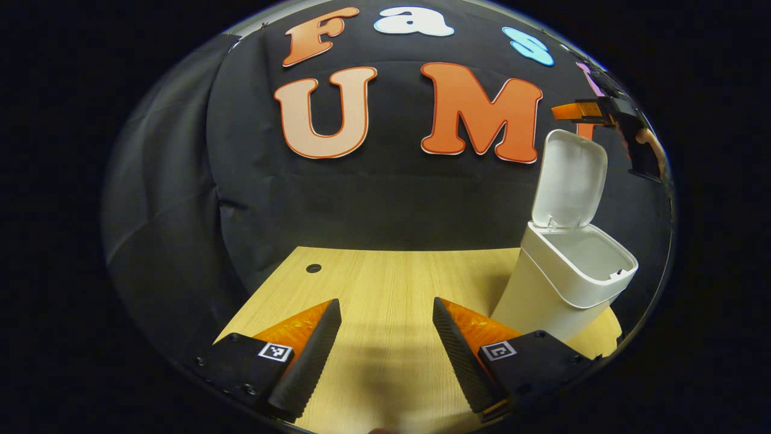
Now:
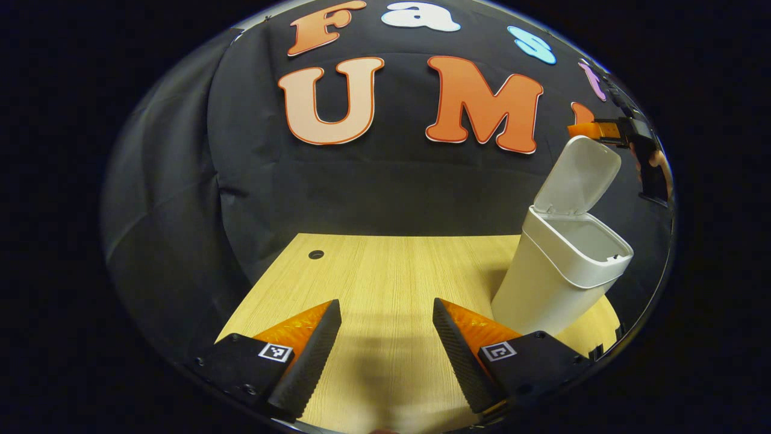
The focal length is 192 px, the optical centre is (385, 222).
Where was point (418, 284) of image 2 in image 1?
[414, 299]
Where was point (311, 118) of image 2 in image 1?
[306, 131]
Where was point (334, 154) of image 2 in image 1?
[331, 168]
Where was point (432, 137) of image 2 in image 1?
[428, 149]
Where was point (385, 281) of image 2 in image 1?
[380, 296]
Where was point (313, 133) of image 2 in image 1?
[309, 147]
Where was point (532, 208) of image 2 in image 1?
[531, 223]
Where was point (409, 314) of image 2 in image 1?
[406, 326]
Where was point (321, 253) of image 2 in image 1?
[319, 267]
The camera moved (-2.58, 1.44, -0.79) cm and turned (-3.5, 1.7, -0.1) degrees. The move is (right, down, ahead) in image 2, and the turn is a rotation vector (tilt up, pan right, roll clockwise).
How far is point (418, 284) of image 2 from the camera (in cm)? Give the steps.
In image 1: (414, 299)
Lens distortion: too large to triangulate
Estimated depth ≈ 46.8 cm
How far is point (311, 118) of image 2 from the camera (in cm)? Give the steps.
In image 1: (306, 131)
Lens distortion: too large to triangulate
Estimated depth ≈ 45.2 cm
